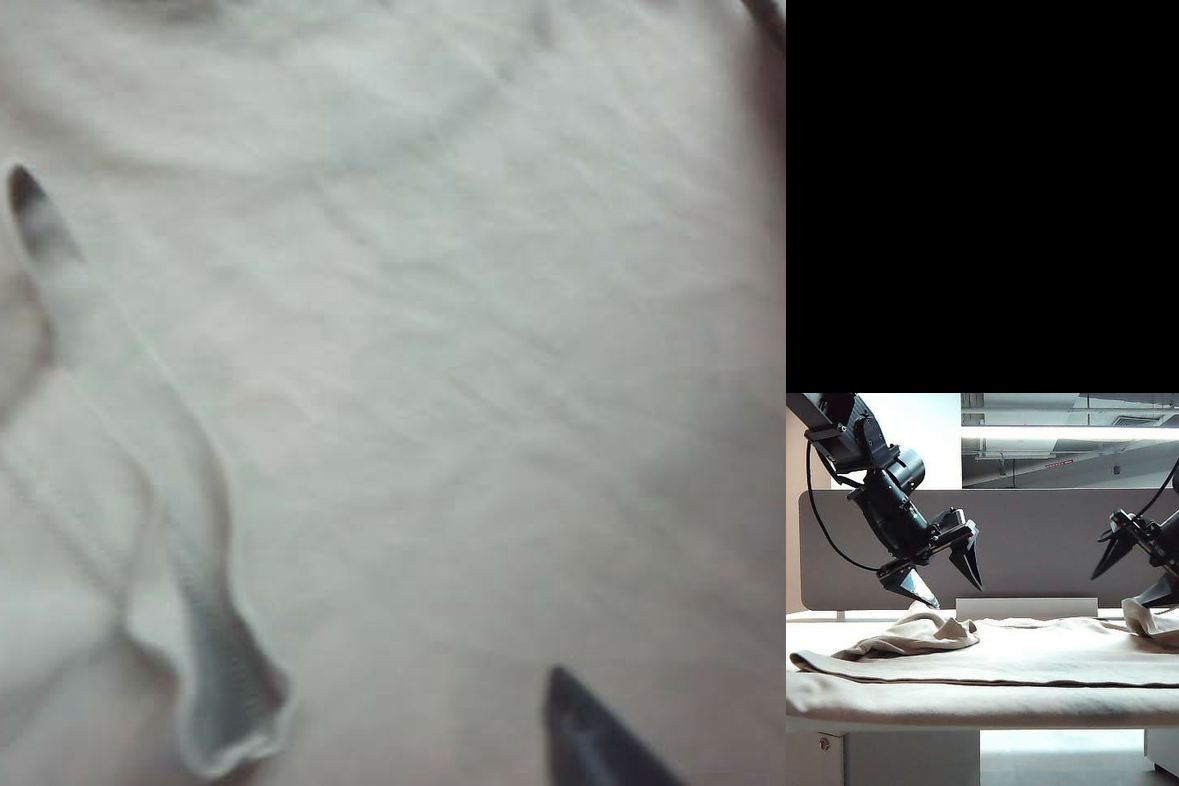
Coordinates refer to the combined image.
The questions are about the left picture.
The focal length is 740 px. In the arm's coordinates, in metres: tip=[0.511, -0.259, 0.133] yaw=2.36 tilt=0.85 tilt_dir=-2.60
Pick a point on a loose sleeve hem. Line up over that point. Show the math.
Loose sleeve hem: pixel (104, 426)
Where the gripper would land: (170, 665)
Error right in the picture ≈ -0.020 m
Error up in the picture ≈ 0.052 m
Picture right, in the arm's axes = (cos(yaw), sin(yaw)) = (cos(2.36), sin(2.36)) = (-0.710, 0.704)
Picture up, in the arm's axes = (-sin(yaw), cos(yaw)) = (-0.704, -0.710)
Move = error right × picture right + error up × picture up = -0.020 × (-0.710, 0.704) + 0.052 × (-0.704, -0.710) = (-0.022, -0.051) m
Target = tip + move = (0.511, -0.259) + (-0.022, -0.051) = (0.489, -0.310) m
Distance to move = √((-0.022)² + (-0.051)²) = 0.056 m
Lined up to begin with (within 0.02 m)? 0.056 ≥ 0.02, so no
